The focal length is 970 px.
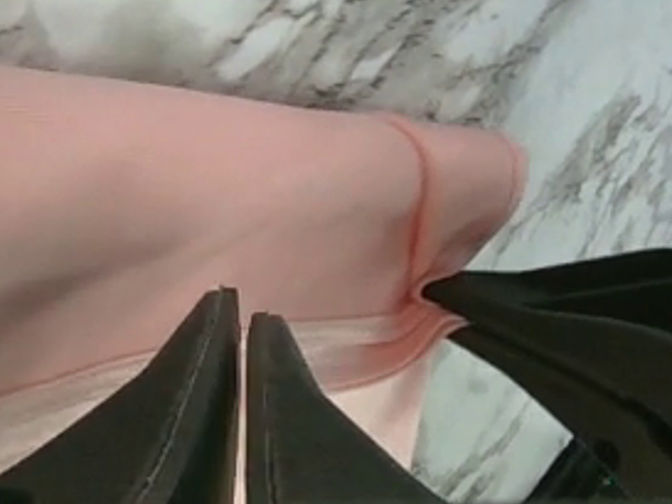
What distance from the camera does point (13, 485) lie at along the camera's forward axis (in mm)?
81

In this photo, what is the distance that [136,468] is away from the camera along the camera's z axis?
0.281ft

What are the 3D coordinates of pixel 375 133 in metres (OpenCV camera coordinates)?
(0.009, -0.028, 0.229)

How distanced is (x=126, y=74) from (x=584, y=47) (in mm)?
238

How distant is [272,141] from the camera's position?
0.192 m

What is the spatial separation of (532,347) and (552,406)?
0.016m

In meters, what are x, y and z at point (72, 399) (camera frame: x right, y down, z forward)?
(-0.046, 0.026, 0.166)

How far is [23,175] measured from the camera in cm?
13.0

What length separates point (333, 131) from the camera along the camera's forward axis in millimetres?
213

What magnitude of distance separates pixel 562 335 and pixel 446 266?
45 mm

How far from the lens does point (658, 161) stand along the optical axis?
1.680 feet

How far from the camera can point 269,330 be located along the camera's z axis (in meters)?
0.133

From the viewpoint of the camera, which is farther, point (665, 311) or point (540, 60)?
point (540, 60)

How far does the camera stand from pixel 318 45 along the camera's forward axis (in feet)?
0.723

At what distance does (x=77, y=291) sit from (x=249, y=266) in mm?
51

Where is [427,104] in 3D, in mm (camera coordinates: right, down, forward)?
(26, -42, 275)

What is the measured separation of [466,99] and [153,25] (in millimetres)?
142

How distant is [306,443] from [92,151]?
0.069 metres

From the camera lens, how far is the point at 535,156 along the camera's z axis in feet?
1.188
